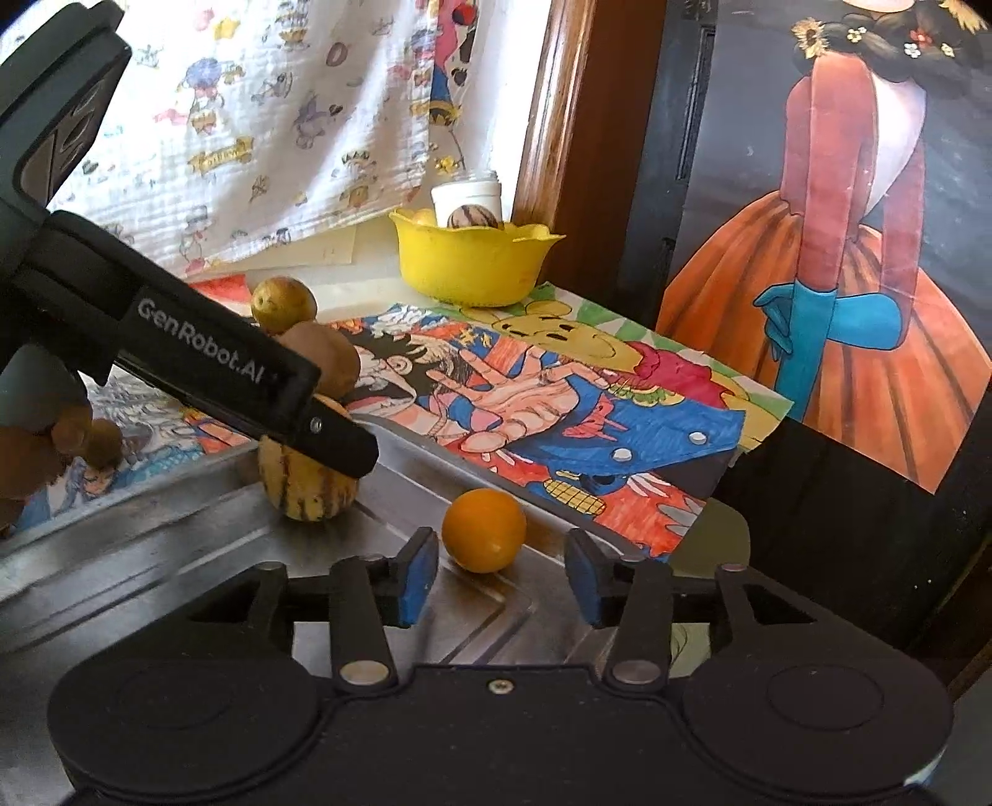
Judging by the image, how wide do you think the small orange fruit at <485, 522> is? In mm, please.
approximately 32 mm
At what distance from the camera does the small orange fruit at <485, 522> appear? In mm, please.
approximately 169 mm
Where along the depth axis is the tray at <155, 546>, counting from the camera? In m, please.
approximately 0.153 m
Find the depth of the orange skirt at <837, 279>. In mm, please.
approximately 540 mm
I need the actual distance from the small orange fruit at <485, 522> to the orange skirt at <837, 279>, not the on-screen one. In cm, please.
approximately 68.6 cm
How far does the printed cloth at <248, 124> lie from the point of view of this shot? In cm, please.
approximately 34.1 cm
